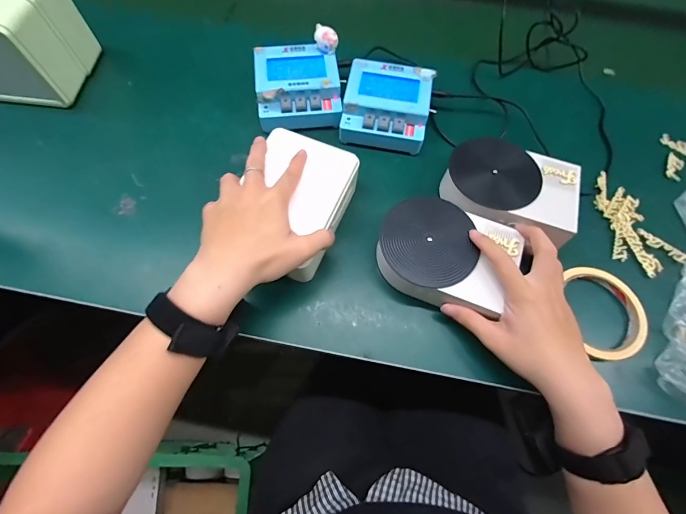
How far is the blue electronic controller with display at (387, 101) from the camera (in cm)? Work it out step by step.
Opposite edges: (392, 63), (378, 148)
Real span ≈ 10.7 cm
Span in pixels = sqrt((392 - 378)^2 + (148 - 63)^2) = 86 px
Focal length ≈ 340 px
Distance from the camera = focal length * real span / span in pixels = 340 * 10.7 / 86 = 42.3 cm
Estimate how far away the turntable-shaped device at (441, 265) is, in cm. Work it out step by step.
Opposite edges: (383, 219), (518, 267)
Real span ≈ 14.7 cm
Span in pixels = sqrt((518 - 383)^2 + (267 - 219)^2) = 143 px
Distance from the camera = focal length * real span / span in pixels = 340 * 14.7 / 143 = 35.0 cm
